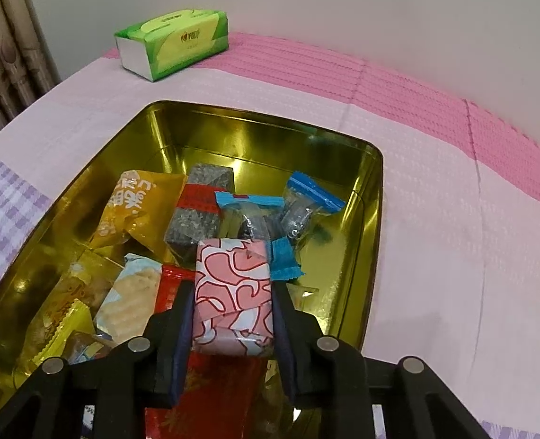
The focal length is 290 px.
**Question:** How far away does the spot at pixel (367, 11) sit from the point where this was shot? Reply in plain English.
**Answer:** The spot at pixel (367, 11) sits about 12.1 in away.

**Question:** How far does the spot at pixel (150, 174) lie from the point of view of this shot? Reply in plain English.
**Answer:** It's about 6.9 in away.

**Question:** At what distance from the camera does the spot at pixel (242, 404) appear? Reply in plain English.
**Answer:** About 4.1 in from the camera.

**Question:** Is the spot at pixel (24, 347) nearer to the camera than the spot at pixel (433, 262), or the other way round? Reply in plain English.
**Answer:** The spot at pixel (24, 347), it seems.

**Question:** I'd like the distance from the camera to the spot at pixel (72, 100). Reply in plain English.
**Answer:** Roughly 11.6 in from the viewpoint.

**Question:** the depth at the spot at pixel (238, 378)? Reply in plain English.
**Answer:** The camera is 4.3 in from the spot at pixel (238, 378).

